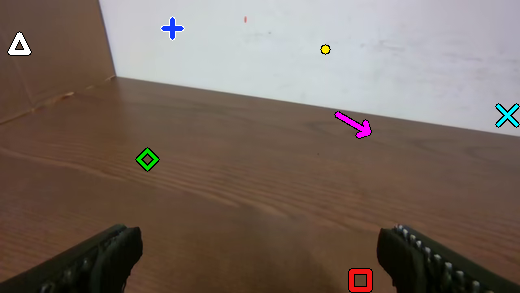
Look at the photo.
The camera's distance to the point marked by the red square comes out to 0.258 m.
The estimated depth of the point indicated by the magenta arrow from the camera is 0.519 m.
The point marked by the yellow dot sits 0.546 m from the camera.
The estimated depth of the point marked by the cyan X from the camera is 0.528 m.
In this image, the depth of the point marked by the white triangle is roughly 0.463 m.
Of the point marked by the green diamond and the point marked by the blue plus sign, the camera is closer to the point marked by the green diamond.
